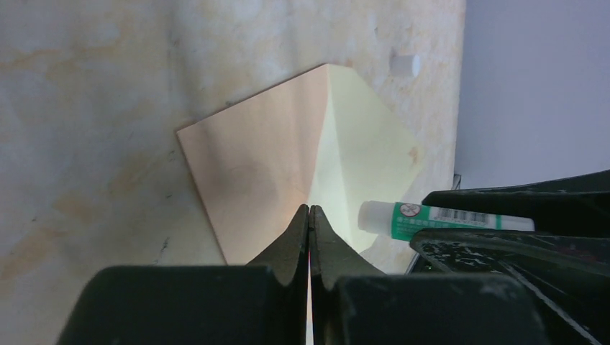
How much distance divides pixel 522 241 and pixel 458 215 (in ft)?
0.09

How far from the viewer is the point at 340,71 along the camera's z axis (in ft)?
0.69

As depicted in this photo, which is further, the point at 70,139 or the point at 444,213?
the point at 444,213

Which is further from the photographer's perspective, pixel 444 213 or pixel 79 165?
pixel 444 213

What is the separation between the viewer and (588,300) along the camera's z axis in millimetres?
119

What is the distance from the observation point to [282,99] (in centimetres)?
16.5

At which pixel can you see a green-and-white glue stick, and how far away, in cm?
(439, 218), 14.5 cm

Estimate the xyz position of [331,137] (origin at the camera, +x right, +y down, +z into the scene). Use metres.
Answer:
(0.014, -0.024, 0.211)

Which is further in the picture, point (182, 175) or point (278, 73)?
point (278, 73)

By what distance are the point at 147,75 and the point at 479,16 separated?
2.092ft

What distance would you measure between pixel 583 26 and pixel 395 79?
0.43 meters

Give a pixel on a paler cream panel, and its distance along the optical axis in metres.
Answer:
[367, 159], 0.268 metres

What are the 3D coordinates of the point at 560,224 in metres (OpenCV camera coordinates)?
(0.112, 0.023, 0.137)

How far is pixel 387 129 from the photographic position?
0.30 metres

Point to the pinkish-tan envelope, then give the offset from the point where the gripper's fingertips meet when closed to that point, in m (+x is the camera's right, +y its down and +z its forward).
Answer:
(252,173), offset (-0.028, -0.019, 0.004)

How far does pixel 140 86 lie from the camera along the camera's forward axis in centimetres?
10.5

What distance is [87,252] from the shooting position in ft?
0.32

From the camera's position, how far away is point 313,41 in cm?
18.2

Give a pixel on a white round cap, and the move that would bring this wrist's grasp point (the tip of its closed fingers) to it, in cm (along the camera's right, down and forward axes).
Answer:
(405,65), offset (8.6, -11.6, 12.9)

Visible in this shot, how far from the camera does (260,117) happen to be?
0.15 metres

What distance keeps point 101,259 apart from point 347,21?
7.67 inches
